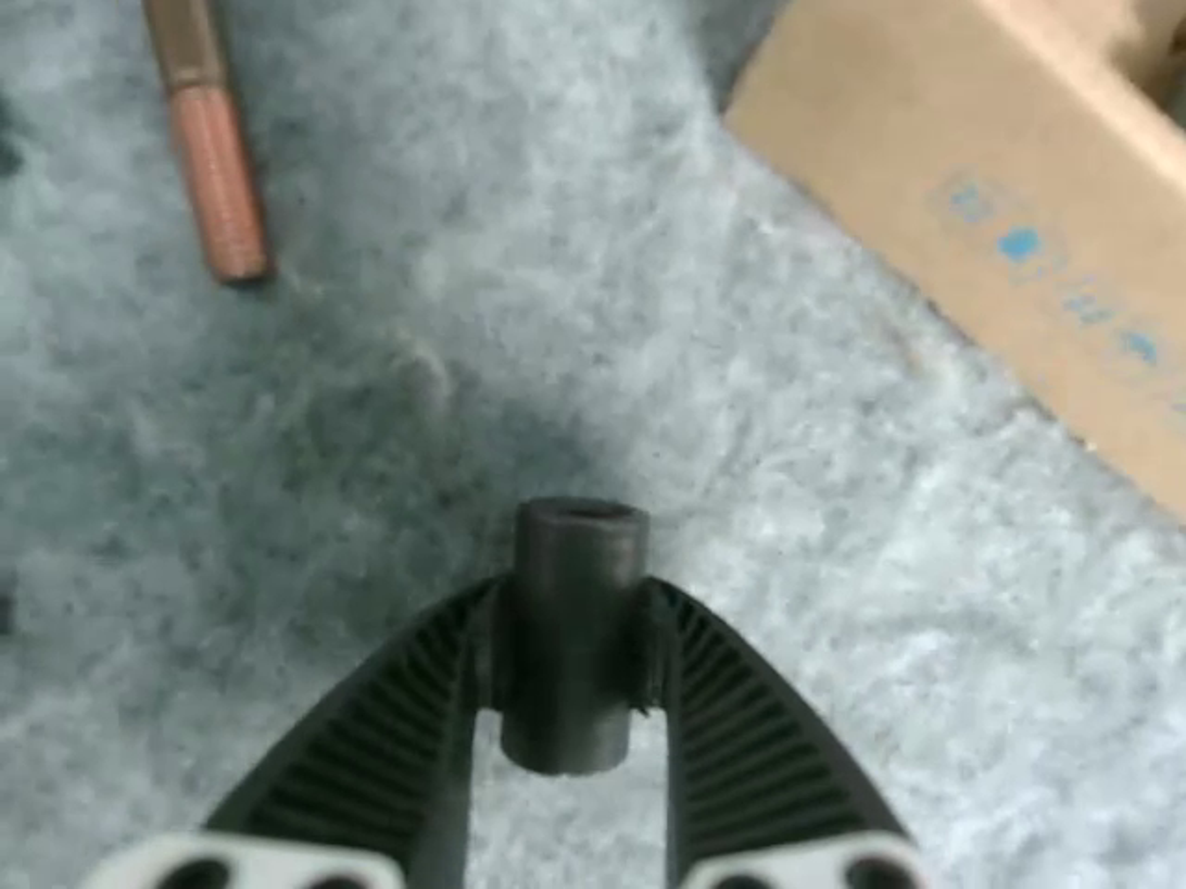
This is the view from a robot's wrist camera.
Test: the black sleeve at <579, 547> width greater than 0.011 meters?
Yes
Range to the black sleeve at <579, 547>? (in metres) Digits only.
0.106
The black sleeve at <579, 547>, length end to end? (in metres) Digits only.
0.036
